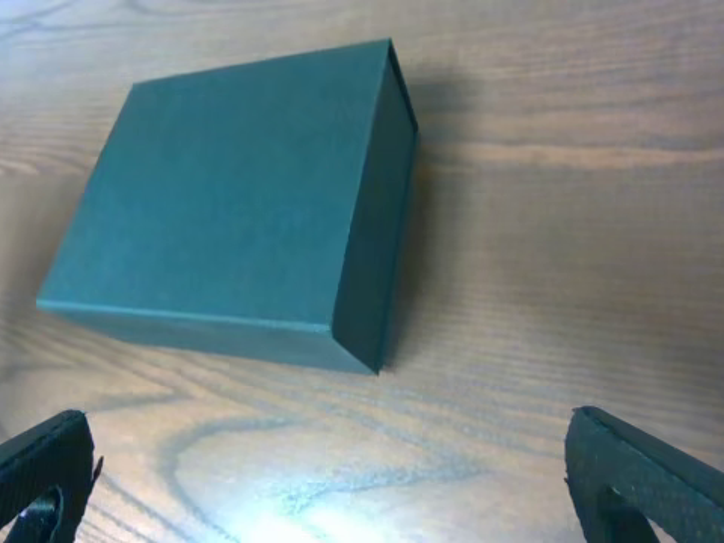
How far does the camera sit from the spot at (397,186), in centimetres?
30.4 centimetres
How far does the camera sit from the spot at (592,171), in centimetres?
30.3 centimetres
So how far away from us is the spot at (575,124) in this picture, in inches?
12.6 inches
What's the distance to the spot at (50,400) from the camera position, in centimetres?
36.4 centimetres
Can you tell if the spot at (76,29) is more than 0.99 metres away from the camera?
no
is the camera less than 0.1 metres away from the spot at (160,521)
no
